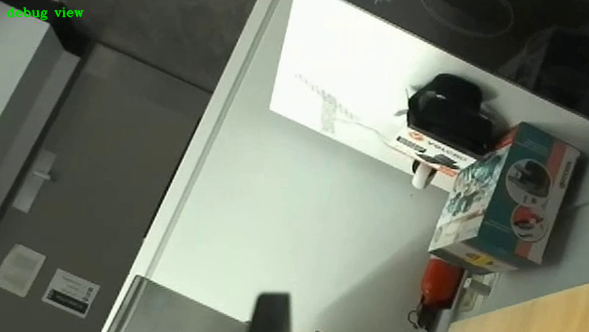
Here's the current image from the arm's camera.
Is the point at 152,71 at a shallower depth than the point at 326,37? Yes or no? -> no
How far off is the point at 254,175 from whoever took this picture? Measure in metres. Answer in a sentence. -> Seen from the camera, the point at 254,175 lies at a depth of 1.91 meters.
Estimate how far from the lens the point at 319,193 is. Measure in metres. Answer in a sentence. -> From the viewpoint of this photo, the point at 319,193 is 1.90 meters away.
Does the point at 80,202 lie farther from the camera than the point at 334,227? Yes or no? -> yes
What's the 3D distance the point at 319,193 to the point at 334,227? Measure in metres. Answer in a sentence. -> The vector from the point at 319,193 to the point at 334,227 has a length of 0.10 meters.
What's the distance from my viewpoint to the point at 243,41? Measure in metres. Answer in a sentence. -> From the look of it, the point at 243,41 is 2.01 meters from the camera.
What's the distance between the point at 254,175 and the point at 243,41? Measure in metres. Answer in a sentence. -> In the real scene, the point at 254,175 and the point at 243,41 are separated by 0.38 meters, point to point.
